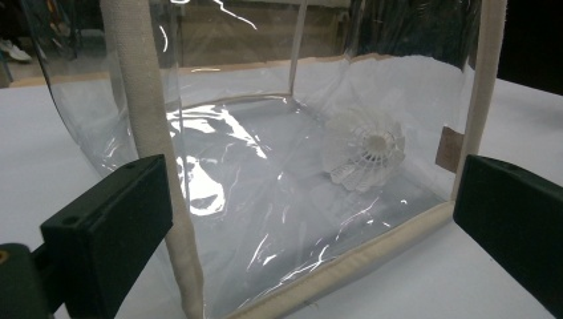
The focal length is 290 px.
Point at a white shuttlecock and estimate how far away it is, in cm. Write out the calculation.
Position in the image: (364, 138)
Edge pixels: (323, 150), (402, 150)
Size in the image = 402 − 323 = 79 px
Actual size ≈ 7.8 cm
Depth = focal length × actual size / size in the image = 290 × 7.8 / 79 = 28.6 cm
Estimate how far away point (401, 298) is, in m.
0.150
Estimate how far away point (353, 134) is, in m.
0.305
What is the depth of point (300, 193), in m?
0.216
